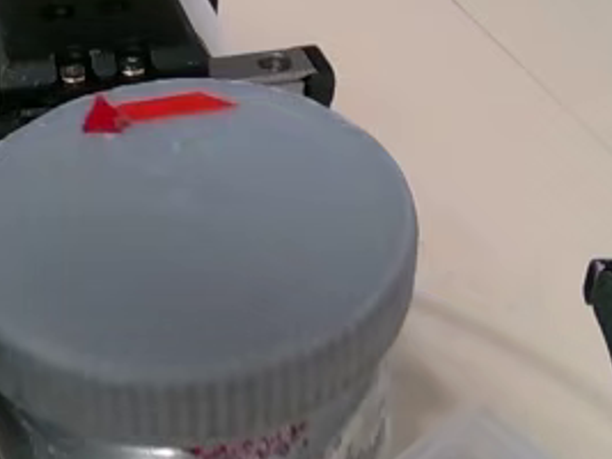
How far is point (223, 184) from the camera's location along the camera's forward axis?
9.5 centimetres

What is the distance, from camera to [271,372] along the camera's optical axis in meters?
0.079

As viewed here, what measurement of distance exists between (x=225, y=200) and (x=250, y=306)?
0.015 metres

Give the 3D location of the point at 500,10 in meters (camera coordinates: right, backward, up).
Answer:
(0.111, -0.538, 0.127)

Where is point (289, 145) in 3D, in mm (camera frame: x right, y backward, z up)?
(-2, -100, 9)

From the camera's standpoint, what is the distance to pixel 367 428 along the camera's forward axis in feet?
0.317

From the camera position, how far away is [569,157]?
436 mm

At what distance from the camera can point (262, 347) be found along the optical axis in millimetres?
79

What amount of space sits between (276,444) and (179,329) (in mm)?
15

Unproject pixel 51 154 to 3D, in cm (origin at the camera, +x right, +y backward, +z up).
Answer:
(-2.8, -9.7, 0.8)

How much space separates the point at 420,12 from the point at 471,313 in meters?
0.234

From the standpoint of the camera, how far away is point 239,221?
0.296ft

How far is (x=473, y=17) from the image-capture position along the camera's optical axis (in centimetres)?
52.7

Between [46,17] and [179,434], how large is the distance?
0.096 m

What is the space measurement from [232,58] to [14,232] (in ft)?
0.273

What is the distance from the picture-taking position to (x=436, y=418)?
0.307m

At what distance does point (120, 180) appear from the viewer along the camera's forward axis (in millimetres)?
94
